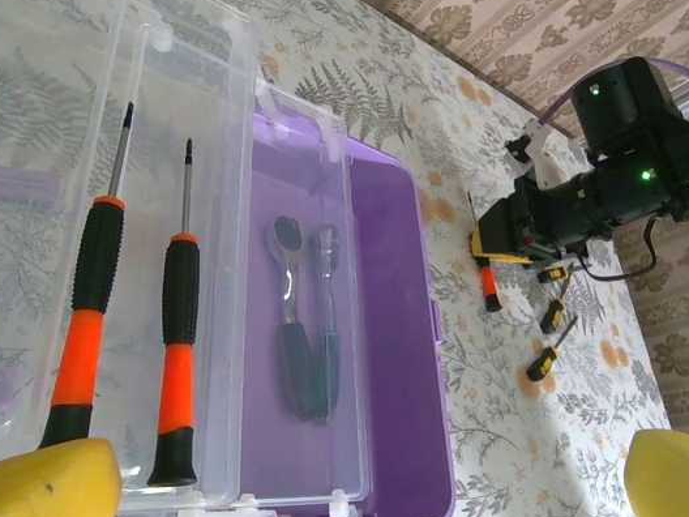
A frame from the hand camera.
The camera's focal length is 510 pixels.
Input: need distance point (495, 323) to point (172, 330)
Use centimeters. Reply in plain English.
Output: The segment joining point (495, 323) and point (172, 330) has a length of 40.9 centimeters.
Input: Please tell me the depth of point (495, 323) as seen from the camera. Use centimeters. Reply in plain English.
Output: Looking through the camera, point (495, 323) is about 53.0 centimeters away.
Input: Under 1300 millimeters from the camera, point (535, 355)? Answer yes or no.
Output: Yes.
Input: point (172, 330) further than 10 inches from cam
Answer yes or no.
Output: No.
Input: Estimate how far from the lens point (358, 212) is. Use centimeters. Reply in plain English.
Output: The depth of point (358, 212) is 44.5 centimeters.
